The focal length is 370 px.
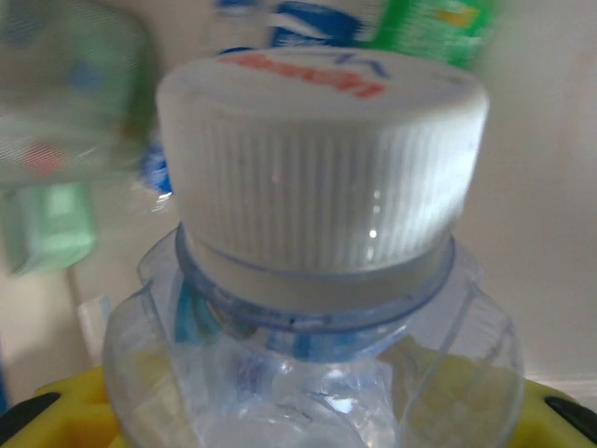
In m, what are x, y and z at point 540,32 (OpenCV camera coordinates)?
(0.126, -0.099, 0.188)

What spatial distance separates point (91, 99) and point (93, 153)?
0.208ft

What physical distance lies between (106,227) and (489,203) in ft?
1.835

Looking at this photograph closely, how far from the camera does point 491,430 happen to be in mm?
59

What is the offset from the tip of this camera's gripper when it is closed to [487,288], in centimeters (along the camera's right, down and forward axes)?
(11.4, 0.5, 12.6)

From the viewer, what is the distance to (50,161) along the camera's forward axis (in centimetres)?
38.0

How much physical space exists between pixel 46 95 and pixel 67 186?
30.4cm

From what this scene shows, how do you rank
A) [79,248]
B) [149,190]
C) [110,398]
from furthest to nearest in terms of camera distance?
[79,248]
[149,190]
[110,398]

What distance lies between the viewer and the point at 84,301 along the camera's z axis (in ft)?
2.291

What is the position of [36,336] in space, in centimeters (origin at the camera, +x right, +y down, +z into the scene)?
(-49.7, 21.5, 69.4)

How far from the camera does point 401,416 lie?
0.075m

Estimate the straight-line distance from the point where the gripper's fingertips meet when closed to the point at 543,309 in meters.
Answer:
0.174

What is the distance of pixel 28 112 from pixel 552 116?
0.402 meters

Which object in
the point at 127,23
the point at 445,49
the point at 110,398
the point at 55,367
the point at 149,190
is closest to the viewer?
the point at 110,398

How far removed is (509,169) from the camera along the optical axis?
0.671ft

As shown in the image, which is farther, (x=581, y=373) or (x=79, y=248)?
(x=79, y=248)

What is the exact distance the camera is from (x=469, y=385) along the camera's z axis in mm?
72

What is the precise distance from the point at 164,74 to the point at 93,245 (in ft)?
1.169

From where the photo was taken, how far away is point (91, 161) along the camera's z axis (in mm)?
410

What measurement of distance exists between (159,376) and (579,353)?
0.218m

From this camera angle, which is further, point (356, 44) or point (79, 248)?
point (79, 248)

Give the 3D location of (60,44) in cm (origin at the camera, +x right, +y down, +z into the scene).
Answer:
(-22.0, -16.7, 33.7)

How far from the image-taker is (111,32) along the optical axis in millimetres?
380

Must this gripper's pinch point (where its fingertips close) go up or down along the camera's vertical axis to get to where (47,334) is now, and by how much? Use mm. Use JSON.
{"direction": "down", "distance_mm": 181}

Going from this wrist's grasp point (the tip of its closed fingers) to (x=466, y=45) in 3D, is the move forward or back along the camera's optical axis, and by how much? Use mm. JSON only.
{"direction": "forward", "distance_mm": 84}

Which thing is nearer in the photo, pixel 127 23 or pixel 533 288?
pixel 533 288

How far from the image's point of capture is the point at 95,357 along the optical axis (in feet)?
2.195
